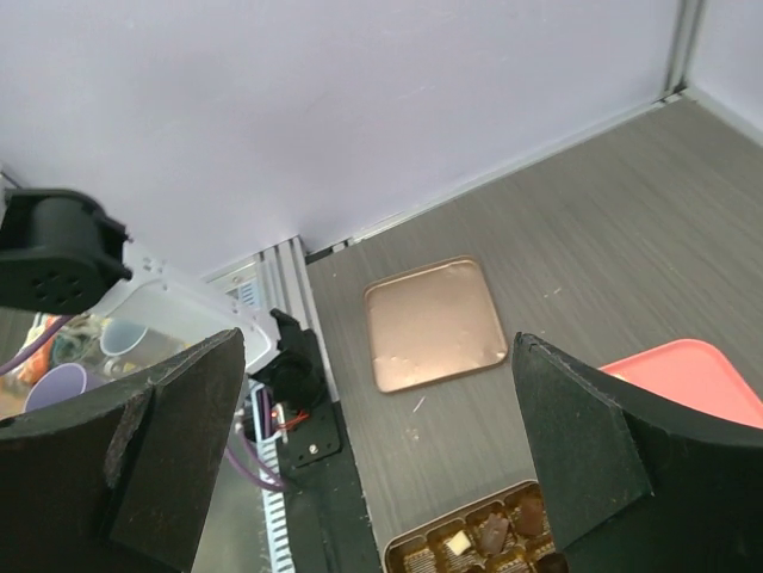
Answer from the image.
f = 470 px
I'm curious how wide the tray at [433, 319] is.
0.18 meters.
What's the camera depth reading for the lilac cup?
0.59 meters.
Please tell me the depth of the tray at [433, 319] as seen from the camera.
0.67 meters.
